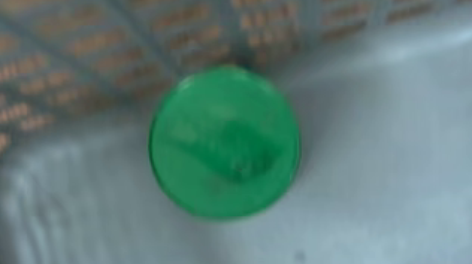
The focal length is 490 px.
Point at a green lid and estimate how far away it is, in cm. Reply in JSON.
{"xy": [224, 132], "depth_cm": 20.7}
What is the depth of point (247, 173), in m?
0.21
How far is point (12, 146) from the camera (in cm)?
29.0
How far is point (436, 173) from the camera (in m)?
0.28
